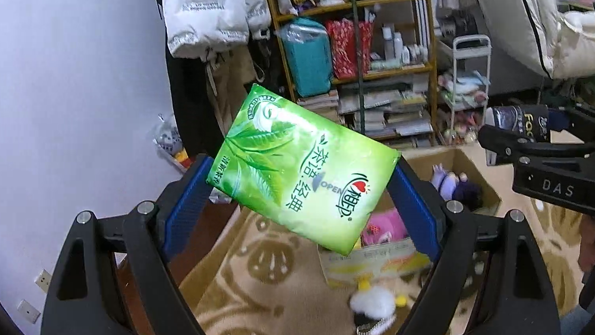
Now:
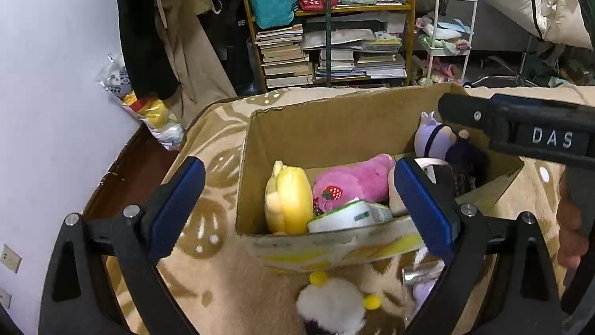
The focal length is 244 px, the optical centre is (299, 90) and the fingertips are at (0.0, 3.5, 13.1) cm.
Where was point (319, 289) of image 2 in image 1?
[365, 292]
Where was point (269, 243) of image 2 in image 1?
[326, 257]
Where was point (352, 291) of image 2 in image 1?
[388, 294]
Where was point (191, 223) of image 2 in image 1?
[263, 259]
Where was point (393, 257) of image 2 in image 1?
[416, 272]
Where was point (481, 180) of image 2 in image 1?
[476, 207]
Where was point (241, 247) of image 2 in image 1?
[305, 272]
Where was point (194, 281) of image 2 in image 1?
[267, 300]
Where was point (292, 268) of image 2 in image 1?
[346, 279]
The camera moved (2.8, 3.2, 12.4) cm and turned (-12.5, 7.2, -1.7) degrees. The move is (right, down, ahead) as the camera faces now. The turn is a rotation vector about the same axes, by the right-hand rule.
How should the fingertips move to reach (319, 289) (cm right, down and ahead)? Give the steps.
Match in image 1: (365, 292)
Lens distortion: too large to triangulate
Depth: about 15.4 cm
Right of the camera: about 1.7 cm
Down from the camera: about 16.7 cm
From the fingertips = (right, down, depth) - fingertips = (1.7, 16.7, 15.4) - (0.0, 3.5, 13.1) = (1.7, 13.2, 2.3) cm
If I closed now, would that point be between the fingertips? no
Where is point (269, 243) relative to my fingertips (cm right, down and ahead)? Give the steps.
Match in image 1: (326, 257)
Lens distortion: too large to triangulate
Depth: about 13.9 cm
Right of the camera: about -2.1 cm
Down from the camera: about 10.2 cm
From the fingertips = (right, down, depth) - fingertips = (-2.1, 10.2, 13.9) - (0.0, 3.5, 13.1) = (-2.1, 6.7, 0.8) cm
If I closed now, would that point be between the fingertips? no
